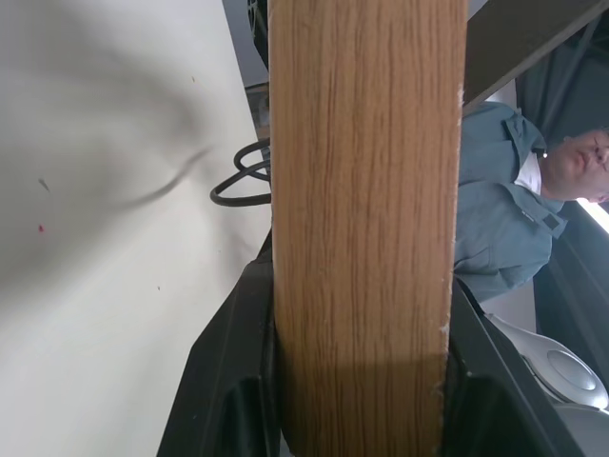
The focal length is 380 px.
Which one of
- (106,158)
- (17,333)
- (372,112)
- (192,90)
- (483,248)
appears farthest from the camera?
(483,248)

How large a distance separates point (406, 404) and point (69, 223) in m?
0.163

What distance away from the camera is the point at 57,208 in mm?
159

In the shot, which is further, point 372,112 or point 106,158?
point 106,158

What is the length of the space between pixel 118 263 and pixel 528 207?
966 millimetres

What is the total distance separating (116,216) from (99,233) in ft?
0.061

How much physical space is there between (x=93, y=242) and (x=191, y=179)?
0.132 metres

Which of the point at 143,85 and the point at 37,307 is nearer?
the point at 37,307

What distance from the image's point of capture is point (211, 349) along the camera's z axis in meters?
0.062

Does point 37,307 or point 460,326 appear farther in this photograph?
point 37,307

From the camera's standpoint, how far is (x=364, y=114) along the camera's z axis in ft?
0.187

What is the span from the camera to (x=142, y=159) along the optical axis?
9.25 inches

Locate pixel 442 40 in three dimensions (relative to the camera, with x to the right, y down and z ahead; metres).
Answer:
(0.021, -0.029, 0.056)

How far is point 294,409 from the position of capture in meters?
0.063

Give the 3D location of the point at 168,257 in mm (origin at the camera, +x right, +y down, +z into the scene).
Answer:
(-89, 18, 248)

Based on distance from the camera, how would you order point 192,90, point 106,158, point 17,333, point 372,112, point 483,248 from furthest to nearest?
1. point 483,248
2. point 192,90
3. point 106,158
4. point 17,333
5. point 372,112

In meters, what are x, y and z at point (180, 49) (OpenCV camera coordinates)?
(-0.105, -0.153, 0.315)

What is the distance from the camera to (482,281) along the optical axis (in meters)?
0.918

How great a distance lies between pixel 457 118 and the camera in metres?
0.058

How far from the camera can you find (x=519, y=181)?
920mm

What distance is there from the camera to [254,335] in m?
0.065

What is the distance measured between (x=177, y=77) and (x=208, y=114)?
0.192ft

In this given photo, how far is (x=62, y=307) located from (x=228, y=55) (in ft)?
1.294
